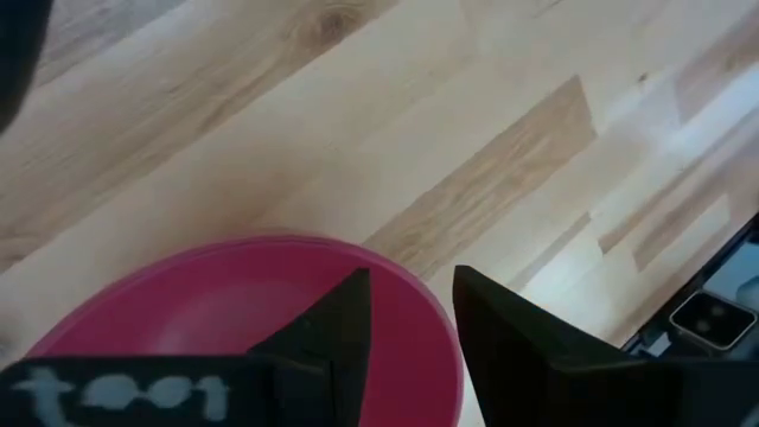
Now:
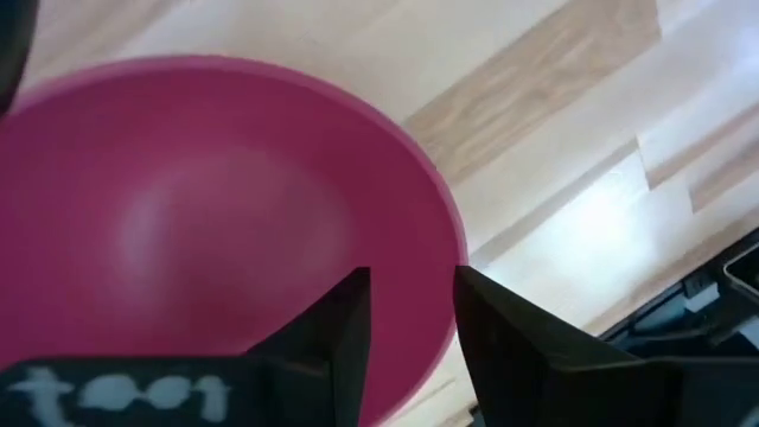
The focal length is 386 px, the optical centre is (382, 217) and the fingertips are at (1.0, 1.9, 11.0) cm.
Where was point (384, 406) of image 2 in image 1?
out of view
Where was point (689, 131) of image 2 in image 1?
[627, 204]
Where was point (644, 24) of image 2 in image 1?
[585, 126]
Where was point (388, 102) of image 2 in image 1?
[380, 202]
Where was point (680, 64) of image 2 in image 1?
[614, 154]
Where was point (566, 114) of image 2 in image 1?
[535, 195]
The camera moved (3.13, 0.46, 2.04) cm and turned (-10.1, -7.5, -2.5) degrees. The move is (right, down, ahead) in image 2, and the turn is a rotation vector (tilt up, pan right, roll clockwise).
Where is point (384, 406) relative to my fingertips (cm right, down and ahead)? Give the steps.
Match in image 1: out of view, so can't triangulate
Depth ≈ 14.9 cm
Right of the camera = (x − centre x) × depth / focal length = (384 − 382) × 14.9 / 386 = 0.1 cm
Down from the camera = (y − centre y) × depth / focal length = (406 − 217) × 14.9 / 386 = 7.3 cm
From the fingertips = (right, down, depth) − fingertips = (0.1, 7.3, 14.9) − (1.0, 1.9, 11.0) = (-0.9, 5.4, 3.9) cm
Between the fingers? no
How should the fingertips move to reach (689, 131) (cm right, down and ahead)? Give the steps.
Match in image 1: (627, 204)
Lens distortion: small
With the camera's turn undone = (627, 204) rotated by (10.1, 7.5, 2.5) degrees = (713, 143)
Shift in x = 713 − 689 = 24 px
Pixels from centre = 713 − 382 = 331 px
Depth = (focal length × move right − pixels from centre × move ahead) / shift = (386 × 3.13 − 331 × 2.04) / 24 = (1208.18 − 675.24) / 24 = 532.94 / 24 = 22.2 cm
Right of the camera ≈ 17.9 cm
Down from the camera ≈ -5.1 cm
From the fingertips = (right, down, depth) − fingertips = (17.9, -5.1, 22.2) − (1.0, 1.9, 11.0) = (16.9, -7.0, 11.2) cm
Between the fingers? no
